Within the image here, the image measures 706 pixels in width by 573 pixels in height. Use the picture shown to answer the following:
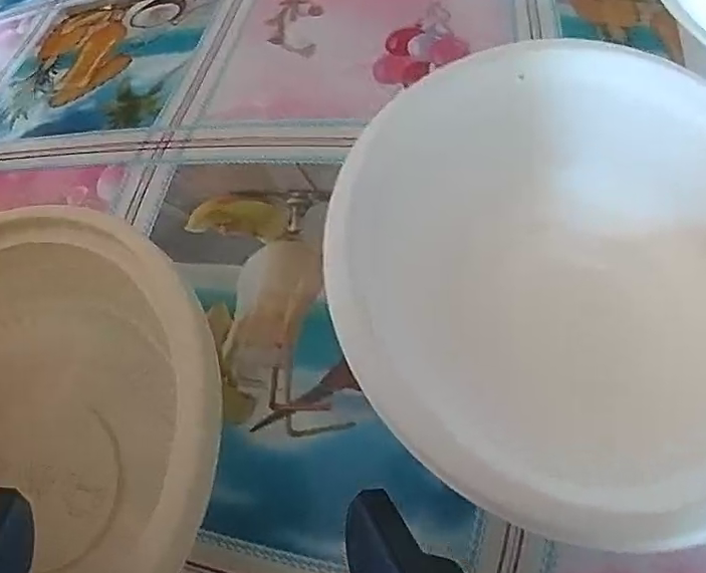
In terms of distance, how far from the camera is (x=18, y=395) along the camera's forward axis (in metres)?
0.166

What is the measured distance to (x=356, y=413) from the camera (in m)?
0.162

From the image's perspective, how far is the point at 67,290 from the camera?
16.5 centimetres

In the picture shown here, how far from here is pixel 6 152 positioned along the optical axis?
0.849 feet

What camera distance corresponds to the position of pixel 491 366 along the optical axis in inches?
5.93

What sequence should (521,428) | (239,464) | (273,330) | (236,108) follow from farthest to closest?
(236,108)
(273,330)
(239,464)
(521,428)

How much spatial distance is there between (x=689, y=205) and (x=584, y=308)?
4.5 cm

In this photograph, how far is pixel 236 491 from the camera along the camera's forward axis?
155 mm

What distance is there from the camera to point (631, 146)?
0.530 ft

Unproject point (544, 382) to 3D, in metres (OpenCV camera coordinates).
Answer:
(0.050, 0.023, 0.152)

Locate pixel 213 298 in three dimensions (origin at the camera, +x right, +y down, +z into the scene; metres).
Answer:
(-0.044, 0.004, 0.190)

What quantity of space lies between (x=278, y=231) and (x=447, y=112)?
0.071 m

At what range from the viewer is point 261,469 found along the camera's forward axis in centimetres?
15.8

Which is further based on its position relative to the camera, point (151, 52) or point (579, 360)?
point (151, 52)

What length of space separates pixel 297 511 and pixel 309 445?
18mm

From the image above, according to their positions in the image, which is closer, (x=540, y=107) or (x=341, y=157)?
(x=540, y=107)

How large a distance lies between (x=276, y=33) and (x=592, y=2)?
146 mm

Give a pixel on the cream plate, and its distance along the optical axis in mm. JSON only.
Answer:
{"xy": [35, 422], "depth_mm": 164}
